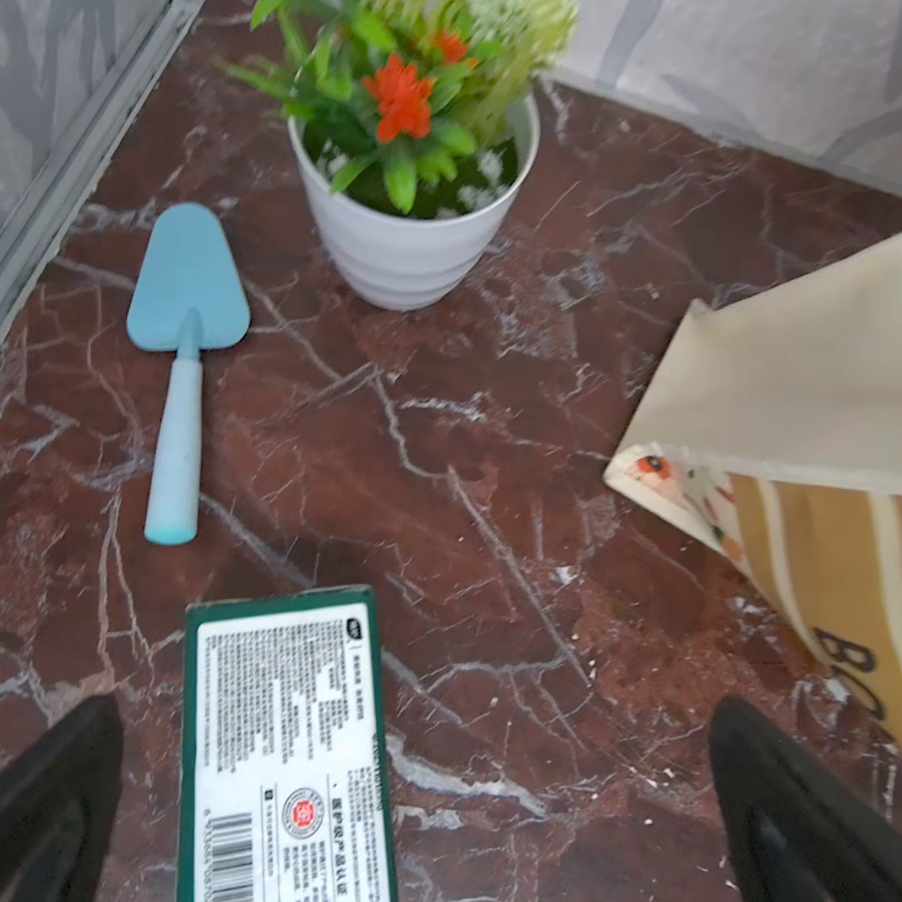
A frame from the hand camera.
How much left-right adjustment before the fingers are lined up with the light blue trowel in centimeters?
Left: 14.3 centimetres.
